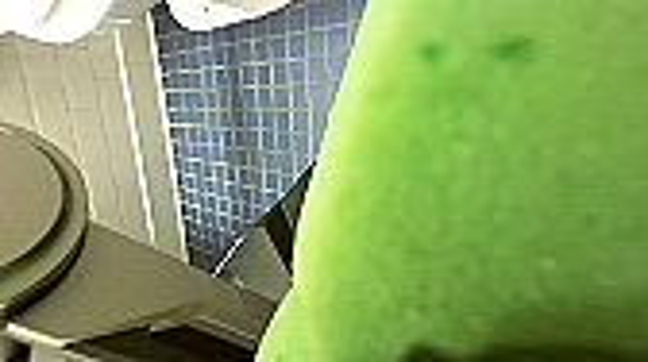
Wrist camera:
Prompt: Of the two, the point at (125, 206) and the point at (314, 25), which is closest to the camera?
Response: point at (314, 25)

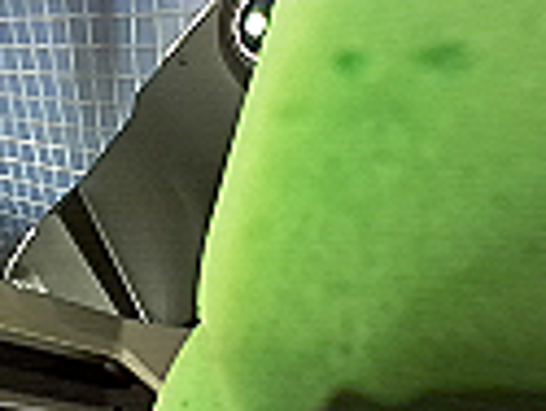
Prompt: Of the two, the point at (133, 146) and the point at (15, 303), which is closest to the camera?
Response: point at (15, 303)

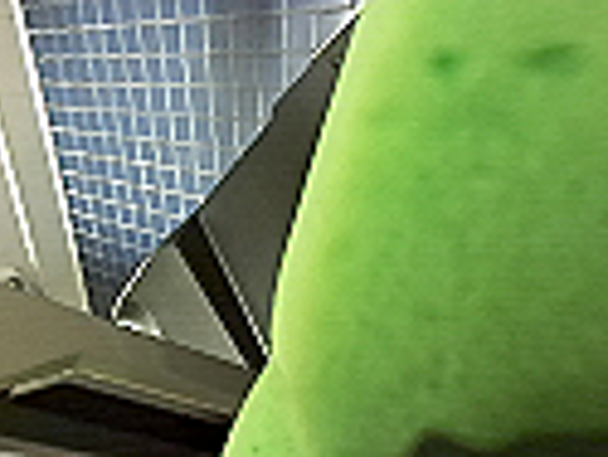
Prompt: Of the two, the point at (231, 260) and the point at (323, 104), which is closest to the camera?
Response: point at (323, 104)

